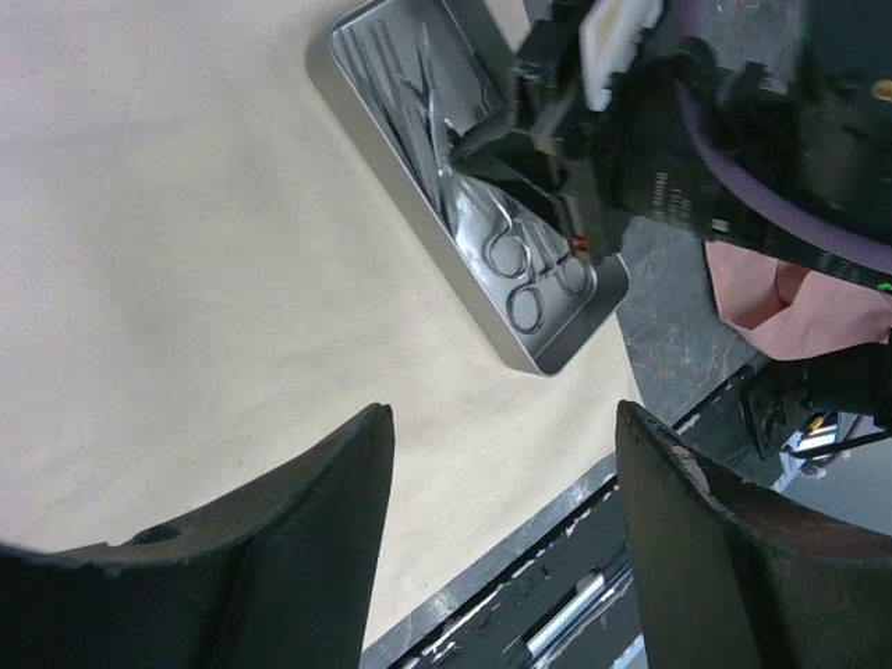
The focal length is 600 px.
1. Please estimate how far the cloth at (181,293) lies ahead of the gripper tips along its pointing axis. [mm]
Around 87 mm forward.
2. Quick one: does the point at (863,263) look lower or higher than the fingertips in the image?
The point at (863,263) is higher in the image.
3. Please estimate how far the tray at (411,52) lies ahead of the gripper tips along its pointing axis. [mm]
Around 215 mm forward.
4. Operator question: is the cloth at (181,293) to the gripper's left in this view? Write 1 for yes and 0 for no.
1
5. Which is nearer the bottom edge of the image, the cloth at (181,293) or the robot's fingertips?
The robot's fingertips are closer to the bottom edge than the cloth at (181,293).
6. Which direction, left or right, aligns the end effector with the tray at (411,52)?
Hmm, left.
